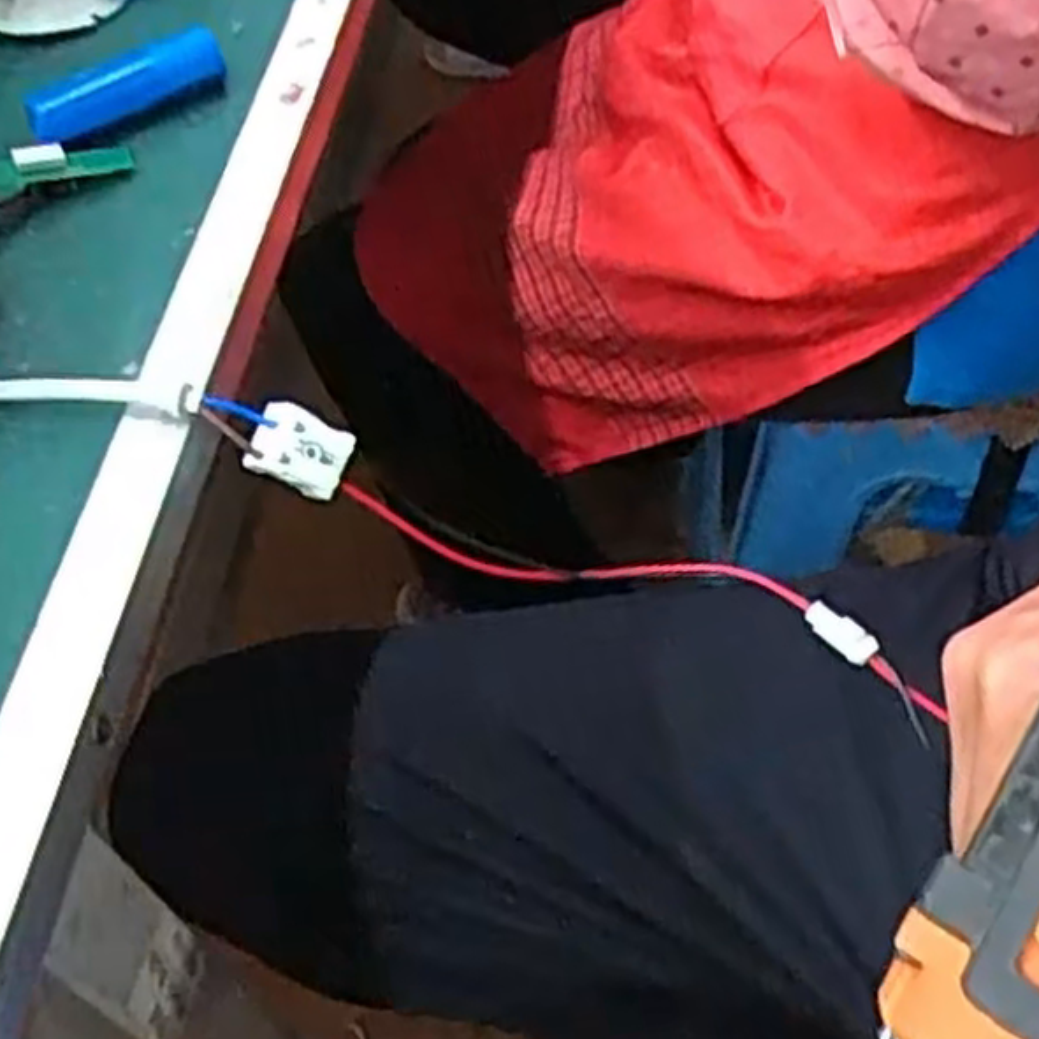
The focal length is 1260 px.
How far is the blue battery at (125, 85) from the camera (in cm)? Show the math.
Opposite edges: (30, 129), (222, 51)
Actual size ≈ 7.1 cm
Size in pixels = √((222 − 30)² + (129 − 51)²) = 207 px
Depth = focal length × actual size ÷ size in pixels = 1260 × 7.1 ÷ 207 = 43.2 cm
